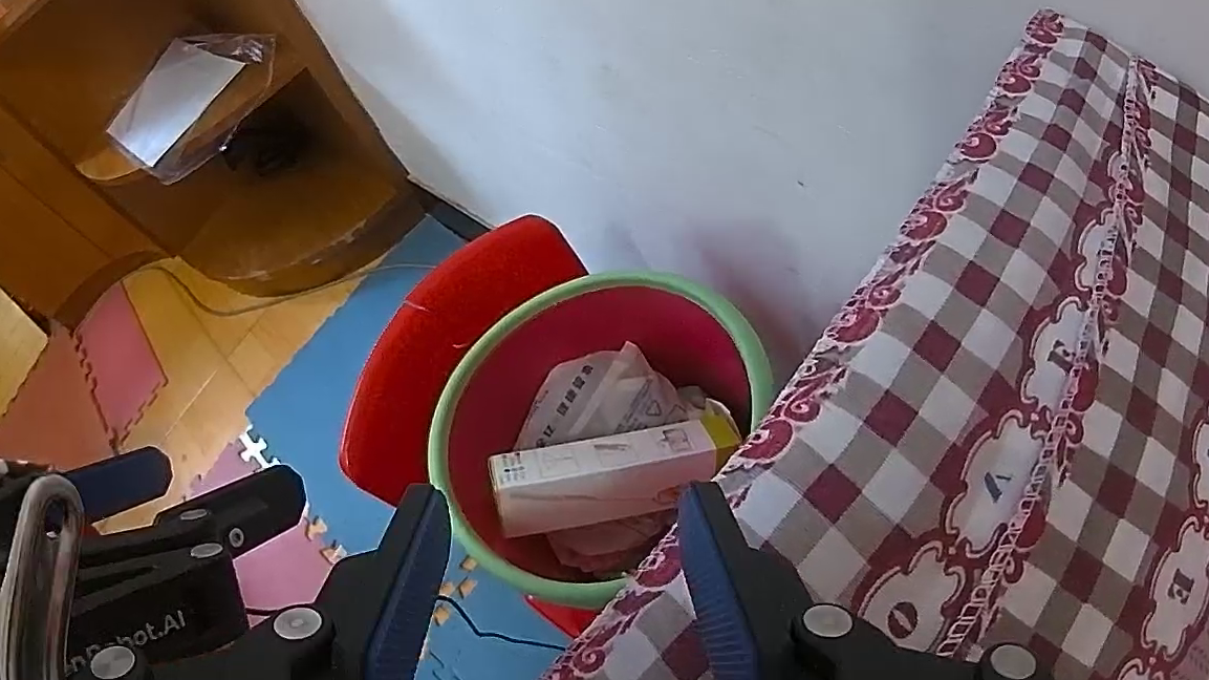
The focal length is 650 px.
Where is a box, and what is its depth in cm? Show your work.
Position in the image: (580, 483)
Opposite edges: (610, 436), (625, 518)
Span in pixels = sqrt((625 - 610)**2 + (518 - 436)**2) = 83 px
True span ~ 6.3 cm
Depth = focal length * true span / span in pixels = 650 * 6.3 / 83 = 49.3 cm
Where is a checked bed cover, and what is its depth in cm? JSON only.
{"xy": [1099, 422], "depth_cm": 12.0}
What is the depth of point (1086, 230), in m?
0.141
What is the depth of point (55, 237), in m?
1.135
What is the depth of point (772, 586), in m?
0.087
